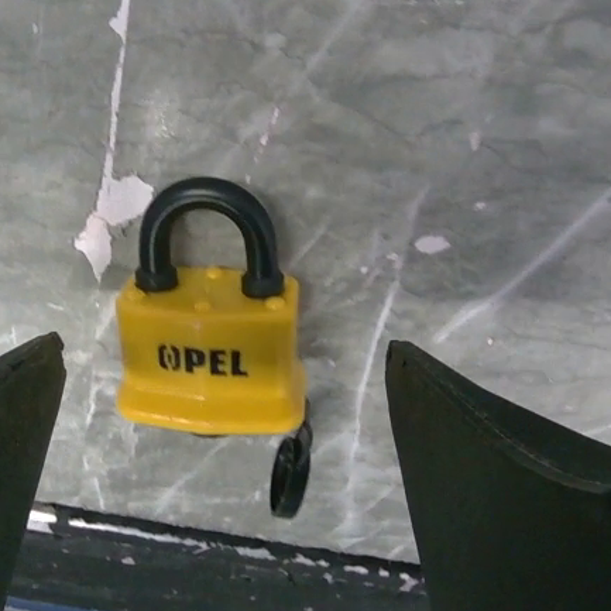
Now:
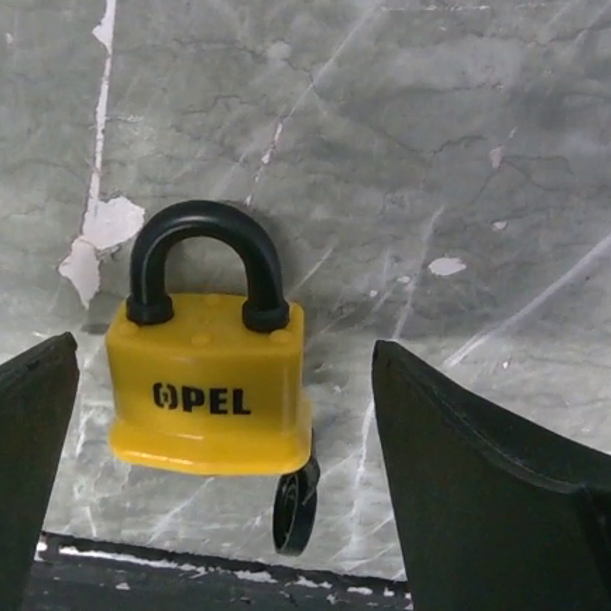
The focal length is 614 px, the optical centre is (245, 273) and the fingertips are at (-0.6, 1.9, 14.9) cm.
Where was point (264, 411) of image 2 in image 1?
[260, 372]
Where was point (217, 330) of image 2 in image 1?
[218, 297]
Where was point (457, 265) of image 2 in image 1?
[442, 244]
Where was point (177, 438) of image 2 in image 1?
[179, 398]
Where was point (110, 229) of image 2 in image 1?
[122, 205]
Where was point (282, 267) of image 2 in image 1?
[279, 242]
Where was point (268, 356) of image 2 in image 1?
[264, 321]
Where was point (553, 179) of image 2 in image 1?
[528, 162]
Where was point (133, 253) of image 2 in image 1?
[142, 227]
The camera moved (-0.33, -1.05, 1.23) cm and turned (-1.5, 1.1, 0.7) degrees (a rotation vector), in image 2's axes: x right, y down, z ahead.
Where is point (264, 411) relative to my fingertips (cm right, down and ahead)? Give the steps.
In image 1: (260, 372)
Lens distortion: small
With the camera's turn undone = (260, 372) rotated by (1.5, -1.1, -0.7) degrees = (249, 355)
Shift in y = 355 - 411 = -56 px
Pixels from centre = 355 - 273 = 82 px
Depth = (focal length · move down - pixels from centre · move ahead) / shift = (614 · (-1.05) - 82 · 1.23) / (-56) = (-644.7 - 100.86) / (-56) = -745.56 / (-56) = 13.3 cm
Right of the camera = (x - centre x) · depth / focal length = (264 - 245) · 13.3 / 614 = 0.4 cm
Down from the camera = (y - centre y) · depth / focal length = (411 - 273) · 13.3 / 614 = 3.0 cm
Offset = (right, down, depth) - fingertips = (0.4, 3.0, 13.3) - (-0.6, 1.9, 14.9) = (1.0, 1.1, -1.6) cm
Between the fingers? yes
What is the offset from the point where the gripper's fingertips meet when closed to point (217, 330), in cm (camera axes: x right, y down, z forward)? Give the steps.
In image 1: (218, 297)
Lens distortion: small
With the camera's turn undone = (218, 297) rotated by (1.5, -1.1, -0.7) degrees = (206, 281)
Shift in y = 281 - 330 = -49 px
Pixels from centre = 281 - 273 = 8 px
Depth = (focal length · move down - pixels from centre · move ahead) / shift = (614 · (-1.05) - 8 · 1.23) / (-49) = (-644.7 - 9.84) / (-49) = -654.54 / (-49) = 13.4 cm
Right of the camera = (x - centre x) · depth / focal length = (217 - 245) · 13.4 / 614 = -0.6 cm
Down from the camera = (y - centre y) · depth / focal length = (330 - 273) · 13.4 / 614 = 1.2 cm
Offset = (right, down, depth) - fingertips = (-0.6, 1.2, 13.4) - (-0.6, 1.9, 14.9) = (0.0, -0.7, -1.5) cm
Between the fingers? maybe
